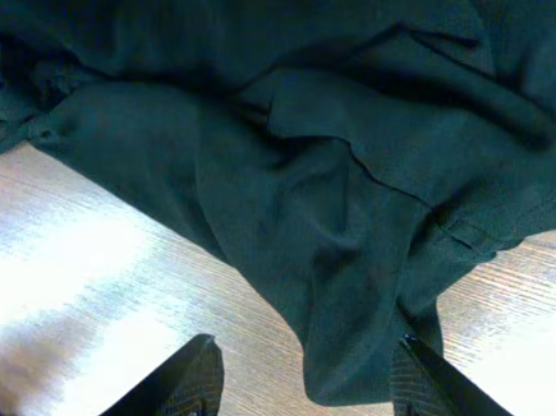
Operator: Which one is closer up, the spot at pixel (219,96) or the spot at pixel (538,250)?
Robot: The spot at pixel (538,250).
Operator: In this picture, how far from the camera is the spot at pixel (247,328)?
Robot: 0.293 m.
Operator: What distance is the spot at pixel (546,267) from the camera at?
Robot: 0.206 m.
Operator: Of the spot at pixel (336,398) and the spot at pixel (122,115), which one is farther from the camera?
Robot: The spot at pixel (122,115).
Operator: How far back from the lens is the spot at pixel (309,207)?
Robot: 0.225 m.
